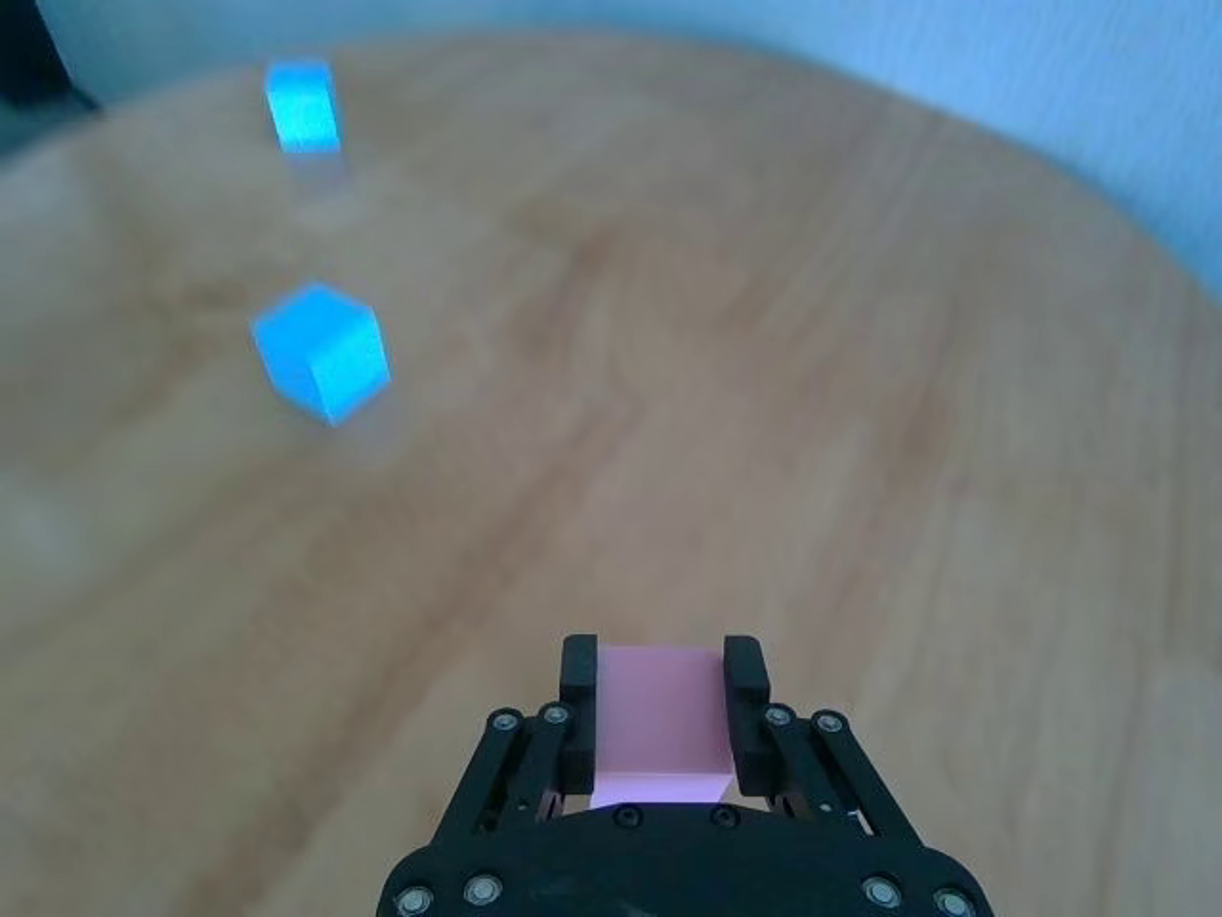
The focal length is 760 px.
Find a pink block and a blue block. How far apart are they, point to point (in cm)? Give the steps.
Pink block: pixel (663, 740), depth ~ 16.2 cm
Blue block: pixel (319, 348), depth ~ 25.2 cm
Offset across the image ~ 14.6 cm
Depth offset = 25.2 - 16.2 = 9.0 cm
Total distance = sqrt(offset across the image**2 + depth offset**2) = sqrt(14.6**2 + 9.0**2) = 17.2 cm
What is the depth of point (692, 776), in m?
0.158
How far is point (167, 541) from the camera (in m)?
0.235
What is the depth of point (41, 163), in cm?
37.6
